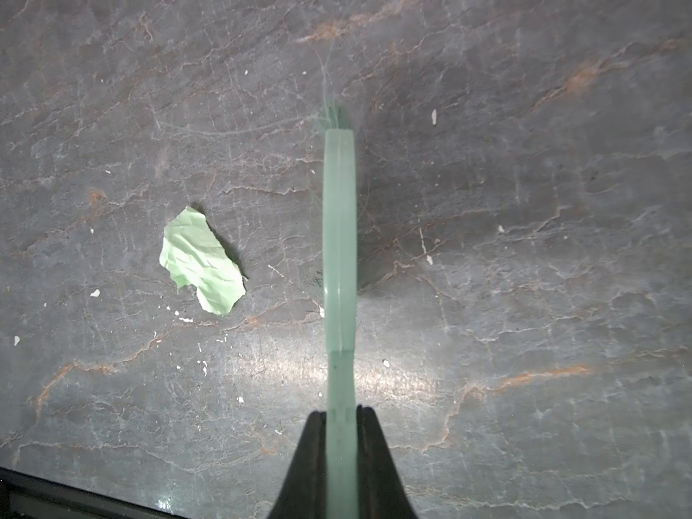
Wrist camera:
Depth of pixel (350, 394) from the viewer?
I'd say 0.080 m.
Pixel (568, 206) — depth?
Close to 0.183 m.
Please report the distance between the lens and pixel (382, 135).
I'd say 0.202 m.
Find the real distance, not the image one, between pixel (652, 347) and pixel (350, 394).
About 0.211 m.
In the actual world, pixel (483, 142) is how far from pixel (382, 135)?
About 0.066 m, straight-line.
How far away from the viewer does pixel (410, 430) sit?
It's 0.214 m away.
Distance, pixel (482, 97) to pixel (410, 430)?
Close to 0.220 m.
